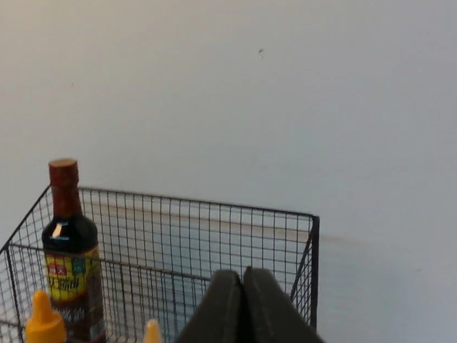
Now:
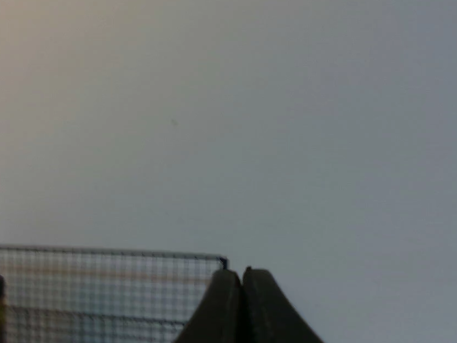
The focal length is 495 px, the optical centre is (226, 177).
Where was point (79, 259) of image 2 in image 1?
[166, 206]
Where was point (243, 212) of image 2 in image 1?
[340, 164]
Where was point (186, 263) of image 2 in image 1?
[274, 217]
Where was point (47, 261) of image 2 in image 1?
[135, 206]
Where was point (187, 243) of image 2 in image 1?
[277, 194]
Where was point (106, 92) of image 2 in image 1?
[190, 31]
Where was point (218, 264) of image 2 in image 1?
[308, 221]
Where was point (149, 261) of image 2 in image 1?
[237, 213]
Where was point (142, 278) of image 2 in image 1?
[230, 226]
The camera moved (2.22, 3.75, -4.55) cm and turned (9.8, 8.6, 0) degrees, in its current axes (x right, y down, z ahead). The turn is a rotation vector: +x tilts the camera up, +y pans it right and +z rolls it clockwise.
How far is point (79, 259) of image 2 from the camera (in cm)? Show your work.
Same point in image 1: (166, 206)
Lens distortion: small
Corrected for the turn = (166, 206) rotated by (-9.8, -8.6, 0) degrees = (86, 295)
Disparity in y = 295 - 259 = 36 px
Pixels from centre = 295 - 177 = 118 px
Depth = (focal length × move down - pixels from centre × move ahead) / disparity = (495 × 3.75 - 118 × (-4.55)) / 36 = (1856.25 - (-536.9)) / 36 = 2393.15 / 36 = 66.5 cm
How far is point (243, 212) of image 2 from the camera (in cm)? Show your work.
Same point in image 1: (340, 164)
Lens distortion: small
Corrected for the turn = (340, 164) rotated by (-9.8, -8.6, 0) degrees = (264, 249)
Disparity in y = 249 - 212 = 37 px
Pixels from centre = 249 - 177 = 72 px
Depth = (focal length × move down - pixels from centre × move ahead) / disparity = (495 × 3.75 - 72 × (-4.55)) / 37 = (1856.25 - (-327.6)) / 37 = 2183.85 / 37 = 59.0 cm
